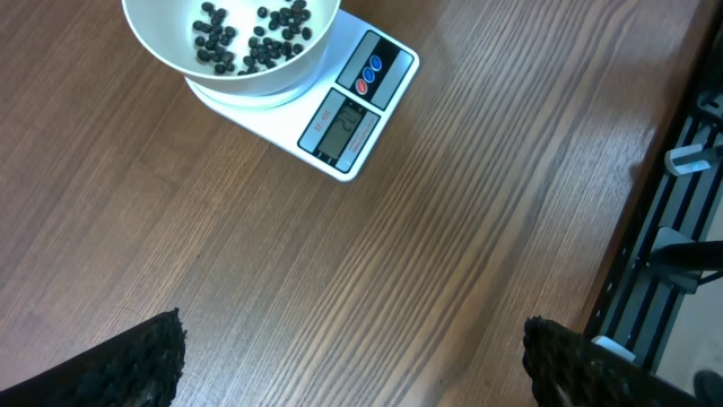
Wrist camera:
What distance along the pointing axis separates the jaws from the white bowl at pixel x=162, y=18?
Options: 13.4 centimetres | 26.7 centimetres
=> 26.7 centimetres
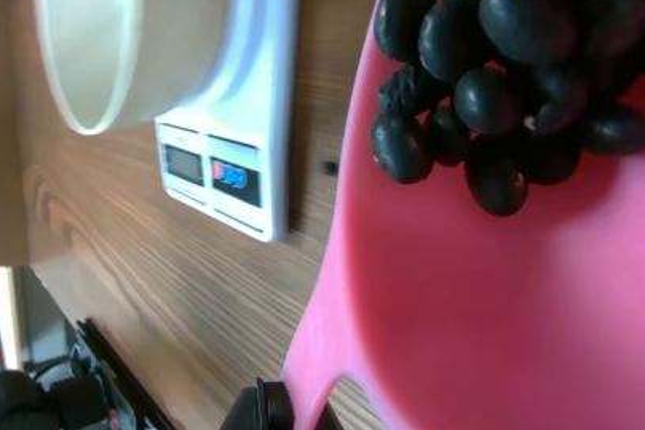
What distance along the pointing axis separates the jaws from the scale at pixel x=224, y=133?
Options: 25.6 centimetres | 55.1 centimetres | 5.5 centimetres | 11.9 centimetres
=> 25.6 centimetres
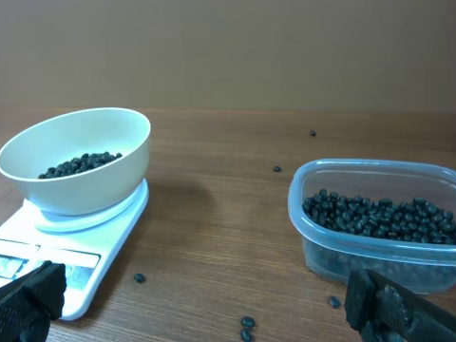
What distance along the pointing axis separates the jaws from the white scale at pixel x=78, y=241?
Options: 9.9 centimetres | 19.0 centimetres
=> 19.0 centimetres
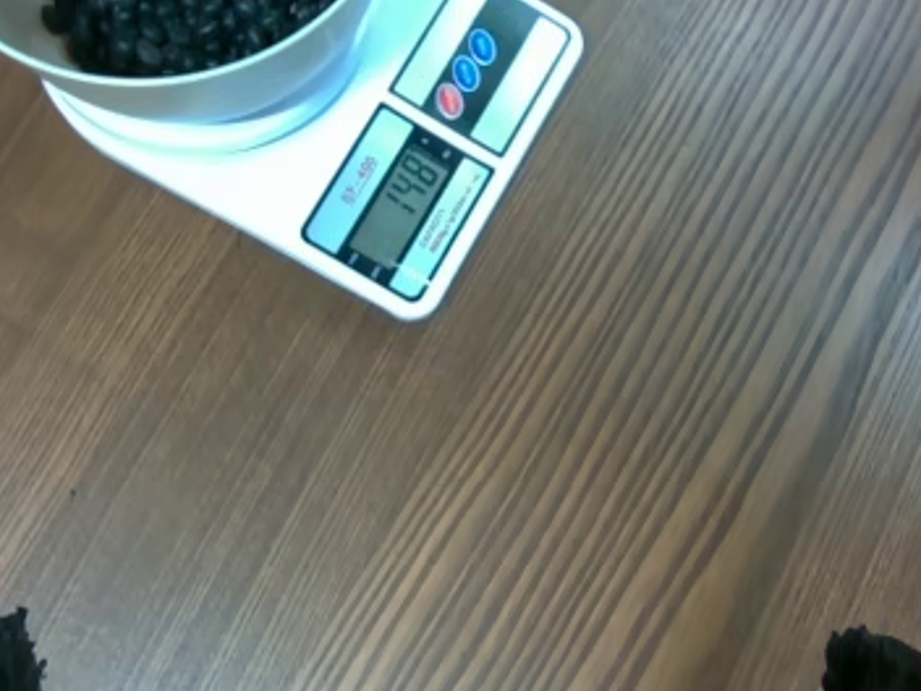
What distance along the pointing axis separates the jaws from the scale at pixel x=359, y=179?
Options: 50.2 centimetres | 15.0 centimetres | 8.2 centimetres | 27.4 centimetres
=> 27.4 centimetres
